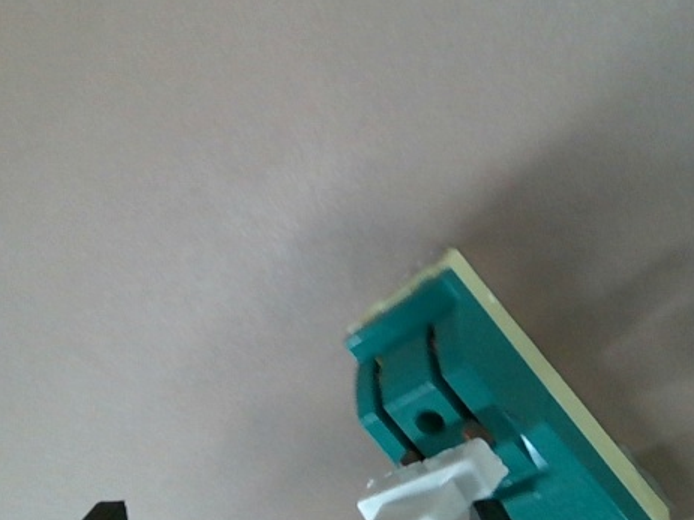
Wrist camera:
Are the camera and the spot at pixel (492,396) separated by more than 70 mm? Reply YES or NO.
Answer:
YES
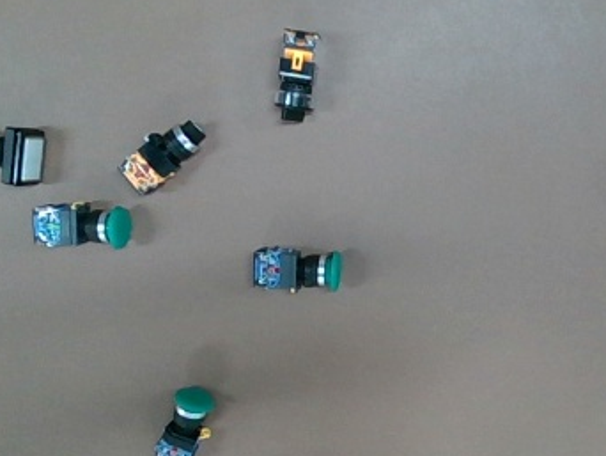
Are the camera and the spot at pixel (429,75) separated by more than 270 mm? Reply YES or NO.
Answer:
YES
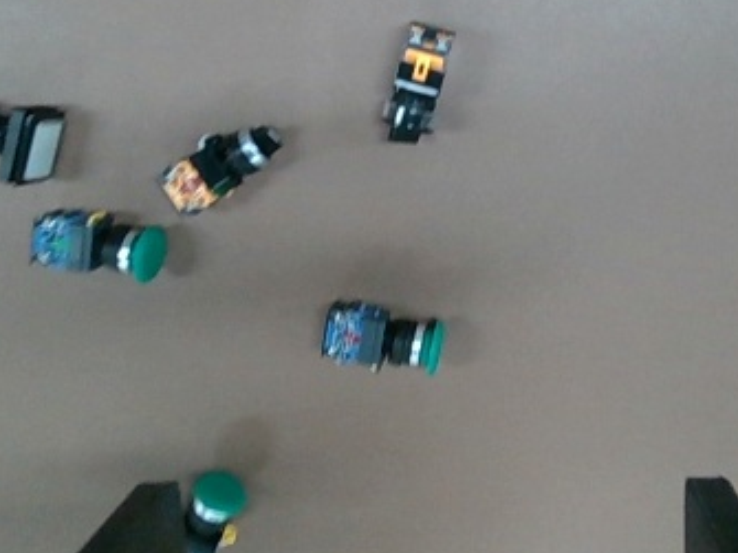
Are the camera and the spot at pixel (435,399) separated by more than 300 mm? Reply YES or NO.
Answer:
YES
